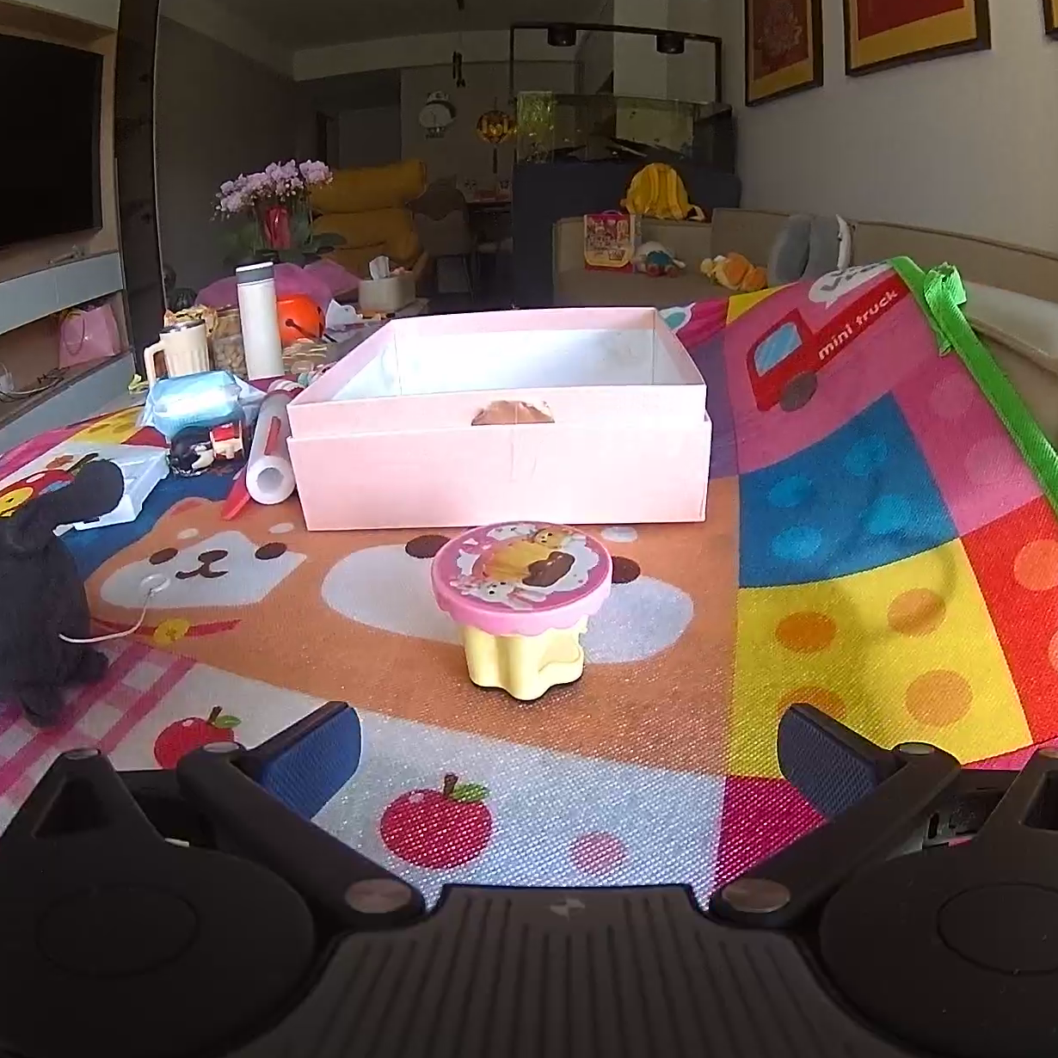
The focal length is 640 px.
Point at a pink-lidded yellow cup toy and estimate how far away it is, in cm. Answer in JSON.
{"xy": [521, 586], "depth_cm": 18.8}
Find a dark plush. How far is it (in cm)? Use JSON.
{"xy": [24, 601], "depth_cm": 16.2}
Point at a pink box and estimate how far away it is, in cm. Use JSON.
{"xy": [387, 446], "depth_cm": 28.4}
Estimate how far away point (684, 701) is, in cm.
20.7
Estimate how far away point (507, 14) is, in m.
3.880
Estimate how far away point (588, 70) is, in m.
3.888
